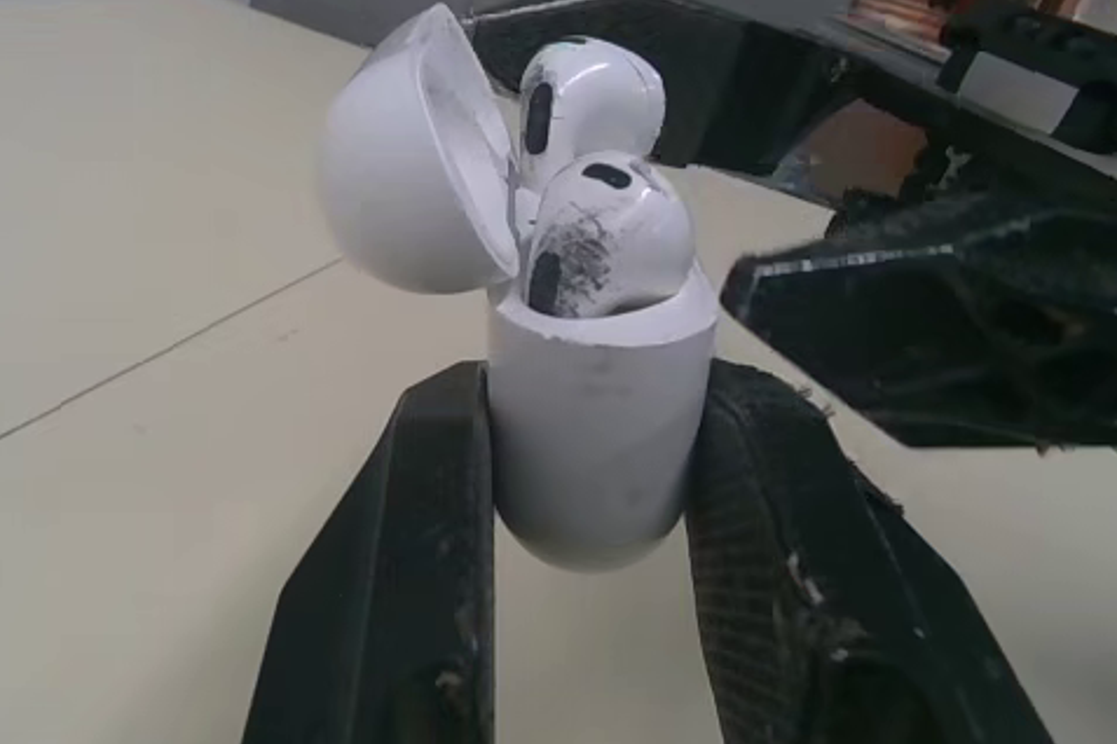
<question>If you cut the photo vertically between the lid and the earbud at (612,242), would the earbud at (612,242) be on the right-hand piece?</question>
<answer>yes</answer>
<question>Suppose the earbud at (612,242) is centered in the frame; which way should the camera turn to center the lid instead, left or right?</question>
<answer>left</answer>
